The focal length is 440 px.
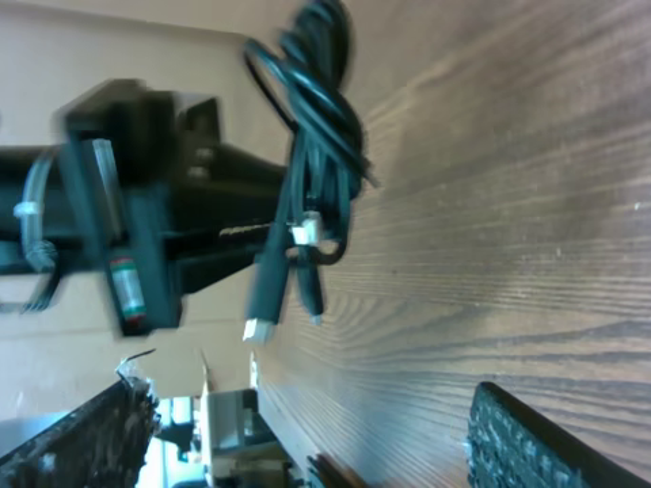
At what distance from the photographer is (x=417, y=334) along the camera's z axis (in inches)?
13.11

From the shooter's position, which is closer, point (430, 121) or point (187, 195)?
point (187, 195)

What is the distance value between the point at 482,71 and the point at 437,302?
0.494 ft

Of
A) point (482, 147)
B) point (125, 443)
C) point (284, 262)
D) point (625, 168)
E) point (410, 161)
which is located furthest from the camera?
point (410, 161)

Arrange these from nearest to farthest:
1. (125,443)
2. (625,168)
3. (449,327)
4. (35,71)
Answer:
(125,443) < (625,168) < (449,327) < (35,71)

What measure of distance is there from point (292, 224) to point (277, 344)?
61.6 centimetres

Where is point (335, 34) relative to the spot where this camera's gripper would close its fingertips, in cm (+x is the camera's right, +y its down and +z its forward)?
(0.6, -10.5, 5.2)

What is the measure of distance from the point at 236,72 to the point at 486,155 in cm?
79.4

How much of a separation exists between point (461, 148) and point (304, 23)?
0.157m

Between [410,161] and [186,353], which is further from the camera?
[186,353]

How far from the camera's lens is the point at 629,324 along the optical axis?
18.2 centimetres

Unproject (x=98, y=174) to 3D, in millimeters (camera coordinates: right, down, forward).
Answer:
(-79, -24, 151)

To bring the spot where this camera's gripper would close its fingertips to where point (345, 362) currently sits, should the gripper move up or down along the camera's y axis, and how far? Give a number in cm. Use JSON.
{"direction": "down", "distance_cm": 9.1}

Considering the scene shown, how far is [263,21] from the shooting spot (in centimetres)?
72.8

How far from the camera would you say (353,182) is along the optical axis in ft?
0.502

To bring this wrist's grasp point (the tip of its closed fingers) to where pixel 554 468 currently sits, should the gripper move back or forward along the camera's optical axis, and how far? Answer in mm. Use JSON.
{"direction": "back", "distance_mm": 30}

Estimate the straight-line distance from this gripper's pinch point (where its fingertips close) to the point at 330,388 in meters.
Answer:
0.441

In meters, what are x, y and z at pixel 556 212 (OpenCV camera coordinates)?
(0.110, -0.015, 0.212)

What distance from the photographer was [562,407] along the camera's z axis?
21.4 cm

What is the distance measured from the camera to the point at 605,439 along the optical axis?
194 millimetres

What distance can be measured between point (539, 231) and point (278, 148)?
511mm

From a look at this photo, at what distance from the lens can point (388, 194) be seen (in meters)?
0.363

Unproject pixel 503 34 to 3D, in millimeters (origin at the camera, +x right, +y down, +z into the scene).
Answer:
(96, -113, 237)

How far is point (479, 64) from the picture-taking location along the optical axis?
0.256 metres

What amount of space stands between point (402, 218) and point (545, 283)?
140mm

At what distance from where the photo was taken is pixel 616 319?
18.6 centimetres
